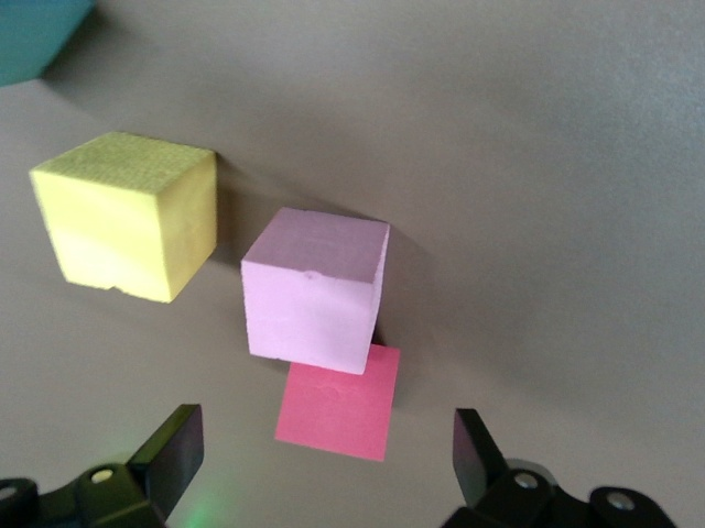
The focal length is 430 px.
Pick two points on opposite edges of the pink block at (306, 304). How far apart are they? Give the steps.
Physical span: about 8.3 cm
Opposite edges: (298, 362), (321, 212)
Span in pixels = sqrt((321 - 298)^2 + (362 - 212)^2) = 152 px
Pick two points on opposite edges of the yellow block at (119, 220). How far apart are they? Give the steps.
Physical span: about 8.3 cm
Opposite edges: (107, 288), (136, 136)
Span in pixels = sqrt((136 - 107)^2 + (288 - 136)^2) = 155 px
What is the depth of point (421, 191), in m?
0.23
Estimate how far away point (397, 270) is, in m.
0.26
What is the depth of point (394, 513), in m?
0.41
